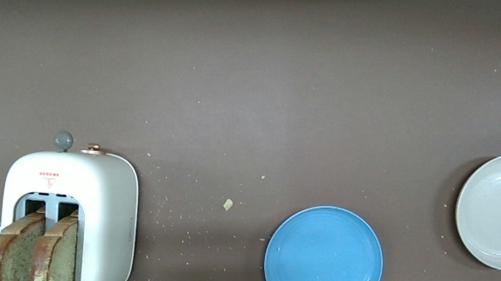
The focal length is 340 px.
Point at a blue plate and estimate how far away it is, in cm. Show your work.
Position in the image: (324, 262)
Edges: (265, 261), (382, 264)
Size in the image = sqrt((382 - 265)^2 + (264 - 261)^2) = 117 px
Real size ≈ 19.6 cm
Distance = focal length * real size / size in the image = 340 * 19.6 / 117 = 57.0 cm
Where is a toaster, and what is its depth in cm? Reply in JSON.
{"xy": [91, 181], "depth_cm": 41.8}
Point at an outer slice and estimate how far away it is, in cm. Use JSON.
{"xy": [52, 273], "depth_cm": 36.6}
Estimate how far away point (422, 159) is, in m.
0.57
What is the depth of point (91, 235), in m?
0.42
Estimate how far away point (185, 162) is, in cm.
57.4
